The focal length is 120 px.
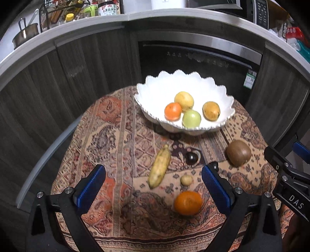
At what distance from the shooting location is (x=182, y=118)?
28.9 centimetres

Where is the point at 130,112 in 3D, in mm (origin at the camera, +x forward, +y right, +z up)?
(364, -71, 61)

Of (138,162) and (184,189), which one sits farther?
(138,162)

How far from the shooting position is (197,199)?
16.2 cm

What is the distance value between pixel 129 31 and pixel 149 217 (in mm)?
748

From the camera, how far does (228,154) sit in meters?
0.228

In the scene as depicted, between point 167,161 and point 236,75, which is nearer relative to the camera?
point 167,161

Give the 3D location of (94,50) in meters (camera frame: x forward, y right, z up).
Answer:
(0.369, -0.243, 0.336)

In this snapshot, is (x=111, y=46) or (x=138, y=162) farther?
(x=111, y=46)

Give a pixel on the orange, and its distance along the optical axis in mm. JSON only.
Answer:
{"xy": [188, 202], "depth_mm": 159}

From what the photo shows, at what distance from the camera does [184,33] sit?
367 millimetres

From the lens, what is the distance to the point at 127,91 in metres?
0.452

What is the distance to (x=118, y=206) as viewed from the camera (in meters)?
0.186

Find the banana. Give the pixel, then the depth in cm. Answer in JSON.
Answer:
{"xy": [159, 169], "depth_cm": 21.5}

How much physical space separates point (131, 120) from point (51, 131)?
336mm

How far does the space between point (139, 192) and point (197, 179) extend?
11.8 centimetres

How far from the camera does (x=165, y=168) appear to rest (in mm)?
221

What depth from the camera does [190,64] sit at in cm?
46.9

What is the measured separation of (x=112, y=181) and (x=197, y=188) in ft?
0.561

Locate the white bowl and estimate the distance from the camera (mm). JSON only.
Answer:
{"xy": [158, 93], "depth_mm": 380}
